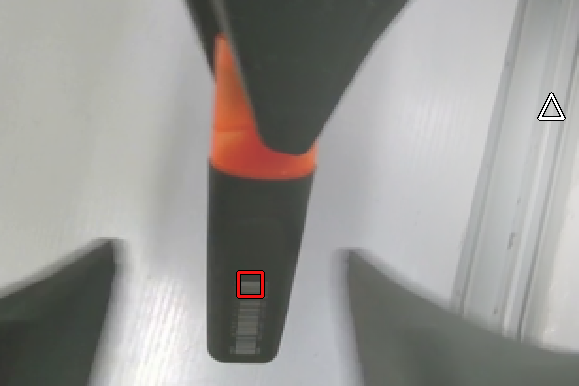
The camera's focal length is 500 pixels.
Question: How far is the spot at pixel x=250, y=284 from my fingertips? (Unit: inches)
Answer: 0.5

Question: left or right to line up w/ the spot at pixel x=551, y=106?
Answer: right

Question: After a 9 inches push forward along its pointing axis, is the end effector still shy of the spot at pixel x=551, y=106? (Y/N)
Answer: N

